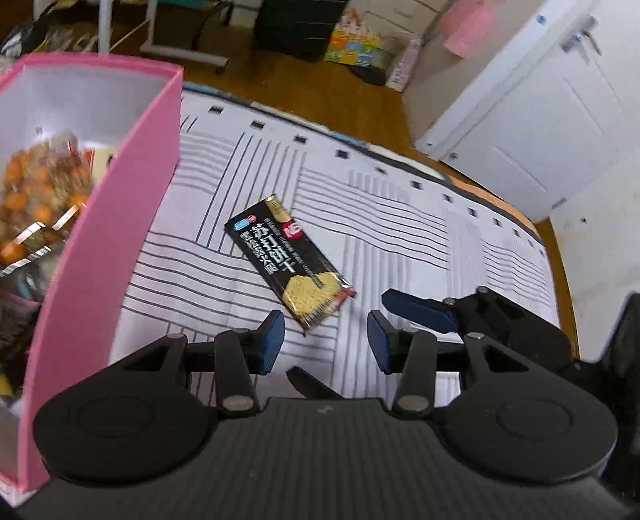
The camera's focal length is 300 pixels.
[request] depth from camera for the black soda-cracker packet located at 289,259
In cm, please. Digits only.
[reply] 25.0
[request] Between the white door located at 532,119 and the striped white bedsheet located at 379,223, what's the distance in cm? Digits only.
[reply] 116.7
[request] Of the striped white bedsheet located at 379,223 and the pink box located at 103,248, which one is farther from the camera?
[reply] striped white bedsheet
